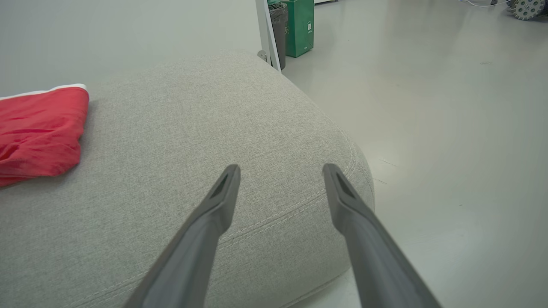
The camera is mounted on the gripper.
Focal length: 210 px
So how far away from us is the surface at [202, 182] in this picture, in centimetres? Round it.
~21 cm.
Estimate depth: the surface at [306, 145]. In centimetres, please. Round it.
~25 cm.
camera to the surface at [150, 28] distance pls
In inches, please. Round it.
~25 in.
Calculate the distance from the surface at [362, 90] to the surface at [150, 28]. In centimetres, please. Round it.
~94 cm.
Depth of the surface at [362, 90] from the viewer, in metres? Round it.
~1.07 m.
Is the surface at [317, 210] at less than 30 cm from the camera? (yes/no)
Yes.
